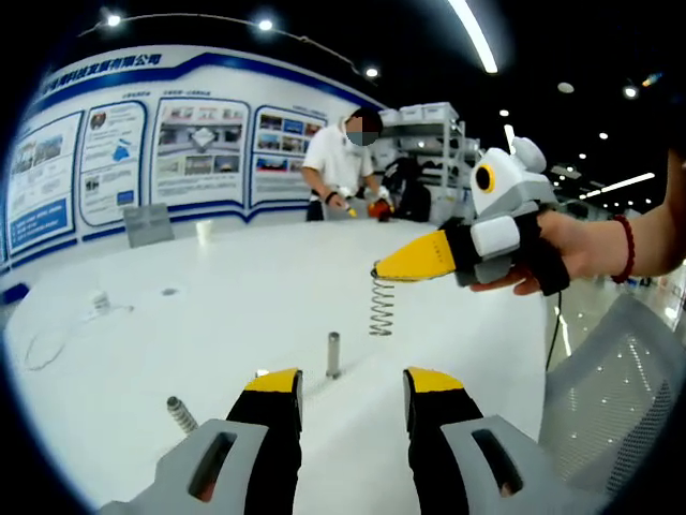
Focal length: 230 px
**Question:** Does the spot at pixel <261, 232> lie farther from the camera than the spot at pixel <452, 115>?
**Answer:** no

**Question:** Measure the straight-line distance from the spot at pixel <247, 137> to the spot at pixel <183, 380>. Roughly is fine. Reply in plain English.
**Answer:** Roughly 2.3 m.

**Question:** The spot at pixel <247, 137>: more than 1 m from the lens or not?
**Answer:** yes

